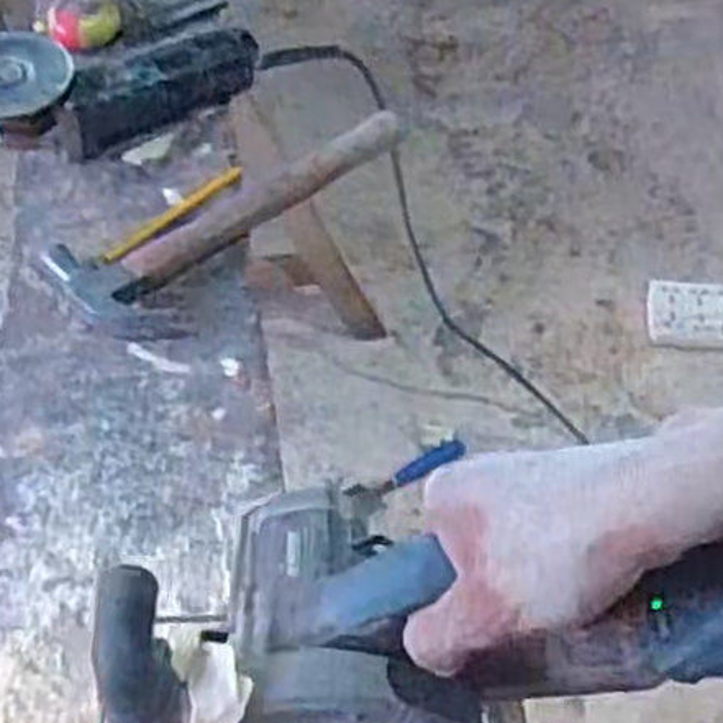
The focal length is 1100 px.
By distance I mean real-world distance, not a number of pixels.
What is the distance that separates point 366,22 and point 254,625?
169.3 centimetres

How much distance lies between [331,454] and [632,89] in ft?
2.904

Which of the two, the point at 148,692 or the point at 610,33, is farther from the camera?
the point at 610,33

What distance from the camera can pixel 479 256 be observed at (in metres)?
1.733

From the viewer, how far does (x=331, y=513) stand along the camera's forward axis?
0.592 m

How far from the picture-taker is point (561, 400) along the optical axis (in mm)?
1595

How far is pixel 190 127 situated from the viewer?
0.972 m

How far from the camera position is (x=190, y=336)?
854 millimetres

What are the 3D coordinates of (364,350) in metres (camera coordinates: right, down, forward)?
(0.005, -0.017, 1.650)

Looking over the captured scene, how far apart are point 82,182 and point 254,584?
0.497m

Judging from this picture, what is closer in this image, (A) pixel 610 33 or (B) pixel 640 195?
(B) pixel 640 195

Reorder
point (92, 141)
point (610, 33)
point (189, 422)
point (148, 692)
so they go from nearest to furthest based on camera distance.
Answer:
point (148, 692) < point (189, 422) < point (92, 141) < point (610, 33)

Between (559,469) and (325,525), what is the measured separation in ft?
0.564

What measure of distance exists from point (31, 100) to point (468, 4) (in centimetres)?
138.9

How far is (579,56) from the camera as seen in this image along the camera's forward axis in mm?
1999

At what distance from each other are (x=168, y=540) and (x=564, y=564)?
1.278ft

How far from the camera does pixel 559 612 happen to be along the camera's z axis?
1.423 ft

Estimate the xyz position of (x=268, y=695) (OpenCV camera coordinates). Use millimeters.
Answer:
(-42, 151, 505)

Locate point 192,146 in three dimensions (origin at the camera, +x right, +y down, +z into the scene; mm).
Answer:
(-150, -191, 967)

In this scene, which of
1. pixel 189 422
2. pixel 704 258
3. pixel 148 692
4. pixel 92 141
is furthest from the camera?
pixel 704 258

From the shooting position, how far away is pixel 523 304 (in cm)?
169.3

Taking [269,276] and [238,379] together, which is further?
[269,276]

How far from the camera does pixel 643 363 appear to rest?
1.635m
